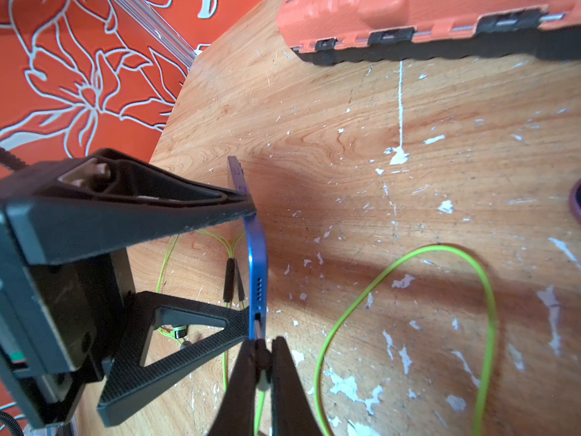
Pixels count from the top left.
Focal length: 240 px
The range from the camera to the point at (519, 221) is 12cm.
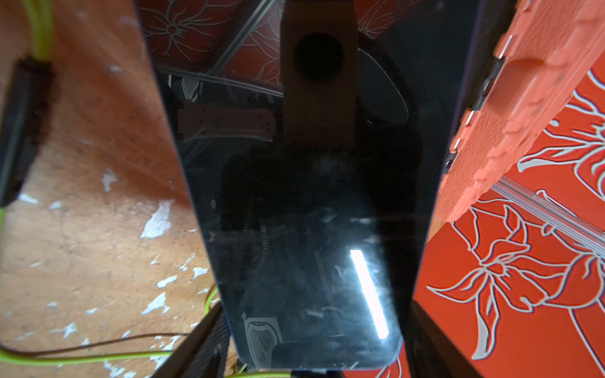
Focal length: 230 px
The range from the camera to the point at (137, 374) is 15cm.
